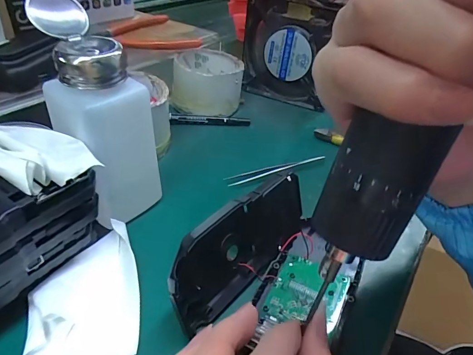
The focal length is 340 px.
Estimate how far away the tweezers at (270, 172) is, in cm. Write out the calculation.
Edge pixels: (227, 185), (325, 156)
Physical size across the view ≈ 9.7 cm
Apparent size = √((325 − 227)² + (185 − 156)²) = 102 px
Depth = focal length × physical size / apparent size = 340 × 9.7 / 102 = 32.3 cm
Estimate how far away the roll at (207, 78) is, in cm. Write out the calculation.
Edge pixels: (172, 82), (242, 82)
Physical size across the view ≈ 8.3 cm
Apparent size = 242 − 172 = 70 px
Depth = focal length × physical size / apparent size = 340 × 8.3 / 70 = 40.3 cm
